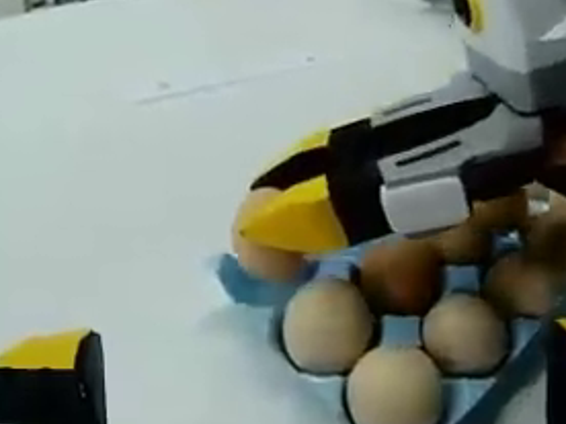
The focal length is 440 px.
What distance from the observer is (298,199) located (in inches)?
6.98

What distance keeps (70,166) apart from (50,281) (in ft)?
0.44

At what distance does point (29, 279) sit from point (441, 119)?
0.868ft

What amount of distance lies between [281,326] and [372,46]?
531 mm

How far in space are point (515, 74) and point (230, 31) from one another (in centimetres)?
59.4

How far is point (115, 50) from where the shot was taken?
0.58 metres

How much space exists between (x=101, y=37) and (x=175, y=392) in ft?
2.01

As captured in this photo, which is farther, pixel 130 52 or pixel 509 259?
pixel 130 52

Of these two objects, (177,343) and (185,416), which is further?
(177,343)

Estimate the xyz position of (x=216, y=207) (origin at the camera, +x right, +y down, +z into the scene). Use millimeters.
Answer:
(-49, -2, 318)

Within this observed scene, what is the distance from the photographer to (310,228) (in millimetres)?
178

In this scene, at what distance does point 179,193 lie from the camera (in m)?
0.33

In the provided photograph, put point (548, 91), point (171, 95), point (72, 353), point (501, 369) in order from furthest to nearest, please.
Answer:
point (171, 95), point (501, 369), point (548, 91), point (72, 353)

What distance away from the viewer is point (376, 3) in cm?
86.6

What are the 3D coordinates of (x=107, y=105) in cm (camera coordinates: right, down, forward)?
(-19.4, -10.9, 44.1)

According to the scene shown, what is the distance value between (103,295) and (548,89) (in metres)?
0.25

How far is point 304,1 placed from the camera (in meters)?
0.85

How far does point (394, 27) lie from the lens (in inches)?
27.97

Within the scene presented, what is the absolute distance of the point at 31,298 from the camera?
239 millimetres

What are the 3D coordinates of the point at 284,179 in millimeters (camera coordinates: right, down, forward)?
(1, -17, 224)

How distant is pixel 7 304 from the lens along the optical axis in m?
0.23

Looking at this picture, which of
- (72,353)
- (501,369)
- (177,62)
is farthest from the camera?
(177,62)

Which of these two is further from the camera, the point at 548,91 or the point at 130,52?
the point at 130,52
